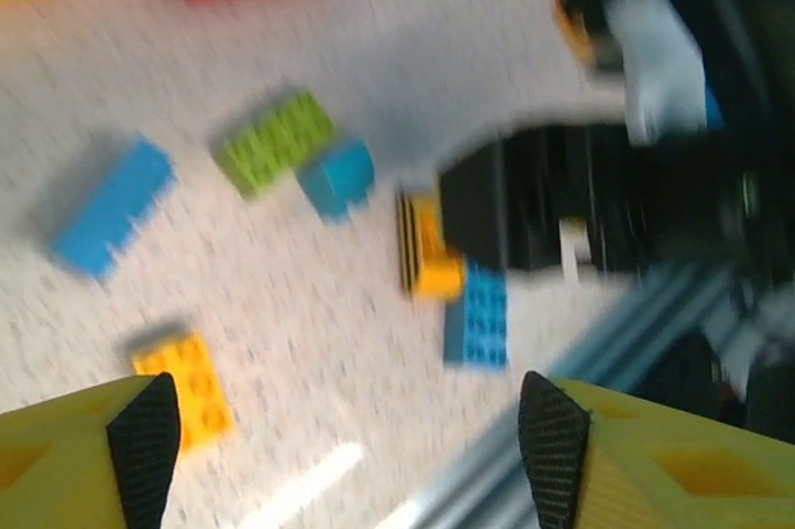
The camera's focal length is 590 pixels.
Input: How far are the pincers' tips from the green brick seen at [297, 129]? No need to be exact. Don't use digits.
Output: Twenty-four centimetres
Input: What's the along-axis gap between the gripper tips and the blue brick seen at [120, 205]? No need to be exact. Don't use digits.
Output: Sixteen centimetres
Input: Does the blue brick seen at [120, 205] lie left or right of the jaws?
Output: Left
